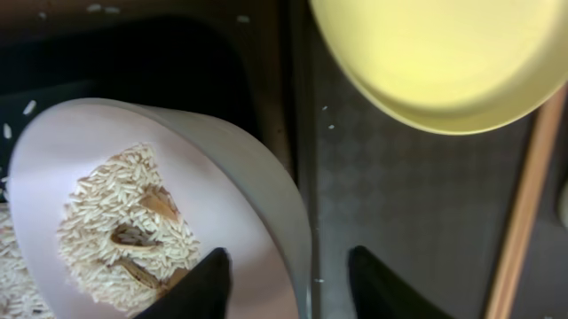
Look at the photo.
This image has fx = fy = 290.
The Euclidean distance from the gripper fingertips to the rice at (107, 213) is 79mm.
